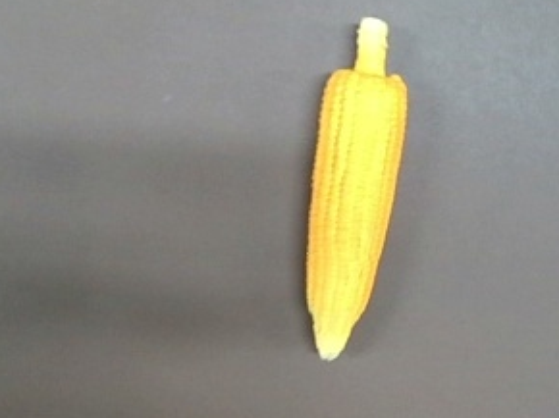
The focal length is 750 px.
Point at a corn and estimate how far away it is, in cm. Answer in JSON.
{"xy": [357, 187], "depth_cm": 43.6}
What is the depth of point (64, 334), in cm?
51.2
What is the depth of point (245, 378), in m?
0.513
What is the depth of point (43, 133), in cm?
47.8
